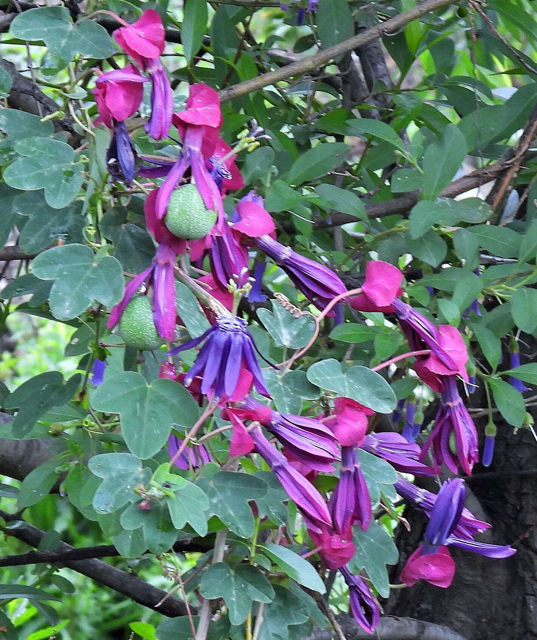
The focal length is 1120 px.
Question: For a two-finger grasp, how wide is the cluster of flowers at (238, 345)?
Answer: 176 millimeters

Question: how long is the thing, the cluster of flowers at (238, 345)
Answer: 400 millimeters

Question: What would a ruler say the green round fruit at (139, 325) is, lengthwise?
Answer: 31 millimeters

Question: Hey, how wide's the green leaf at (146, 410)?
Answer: 63 millimeters

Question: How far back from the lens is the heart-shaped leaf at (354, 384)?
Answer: 712 millimeters

